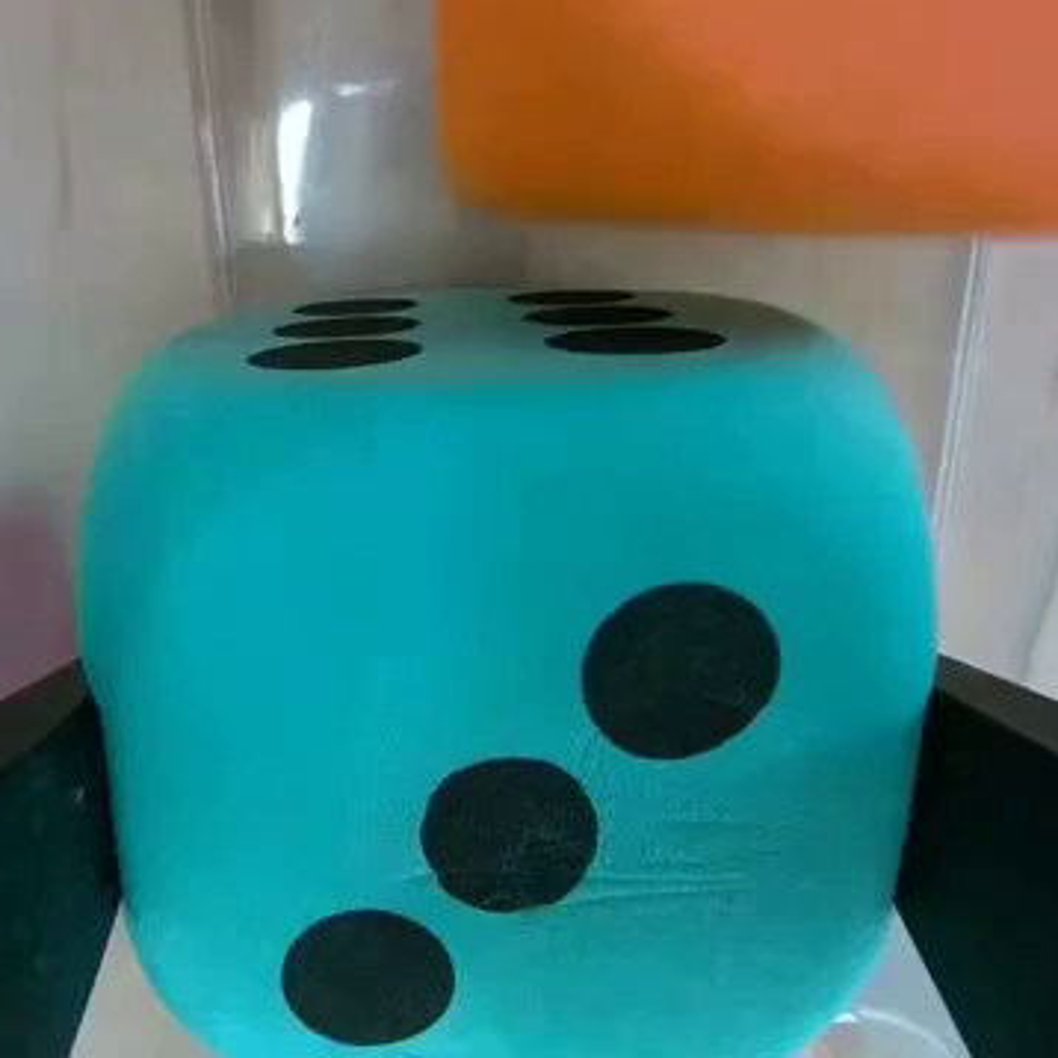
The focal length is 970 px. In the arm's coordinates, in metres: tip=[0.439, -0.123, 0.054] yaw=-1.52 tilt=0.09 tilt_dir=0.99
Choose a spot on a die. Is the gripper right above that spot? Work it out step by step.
Die: pixel (506, 625)
Going straight down, the gripper lands at: (516, 682)
Offset right in the image ≈ -0.002 m
Offset up in the image ≈ 0.020 m
Image right, in the arm's axes = (cos(yaw), sin(yaw)) = (cos(-1.52), sin(-1.52)) = (0.051, -0.999)
Image up, in the arm's axes = (-sin(yaw), cos(yaw)) = (0.999, 0.051)
Move = offset right × image right + offset up × image up = -0.002 × (0.051, -0.999) + 0.020 × (0.999, 0.051) = (0.020, 0.003) m
New position = tip + move = (0.439, -0.123) + (0.020, 0.003) = (0.459, -0.120) m
Length of the move = √(0.020² + 0.003²) = 0.02022 m
Lined up (within 0.02 m)? 0.02022 ≥ 0.02, so no
